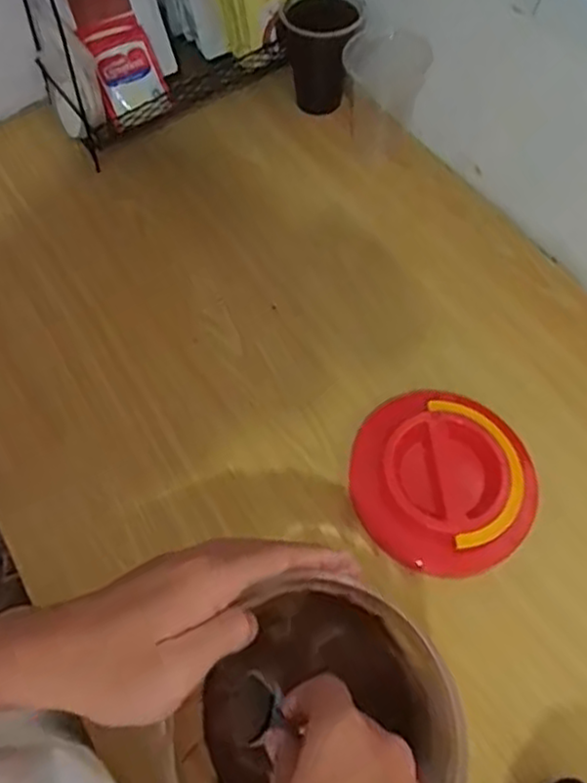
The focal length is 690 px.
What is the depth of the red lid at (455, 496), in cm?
54.4
